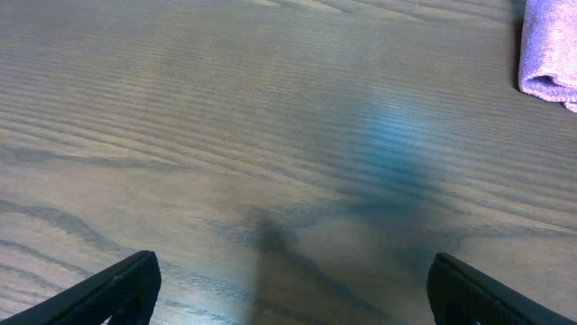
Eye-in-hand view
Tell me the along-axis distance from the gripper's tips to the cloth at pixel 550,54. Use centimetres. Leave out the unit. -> 15.8
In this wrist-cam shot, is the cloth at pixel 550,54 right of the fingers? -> yes
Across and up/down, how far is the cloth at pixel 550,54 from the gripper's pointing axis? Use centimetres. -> right by 19.3, then up by 5.0
